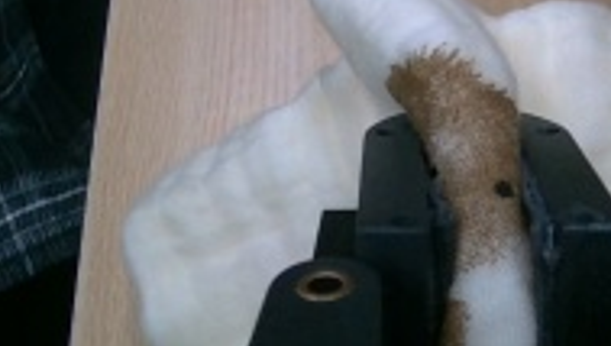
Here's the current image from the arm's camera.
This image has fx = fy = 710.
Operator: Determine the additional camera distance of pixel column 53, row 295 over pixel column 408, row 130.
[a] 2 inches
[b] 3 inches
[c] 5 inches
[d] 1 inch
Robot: c
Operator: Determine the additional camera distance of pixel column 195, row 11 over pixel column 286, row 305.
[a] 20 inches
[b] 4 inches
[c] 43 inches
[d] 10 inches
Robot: b
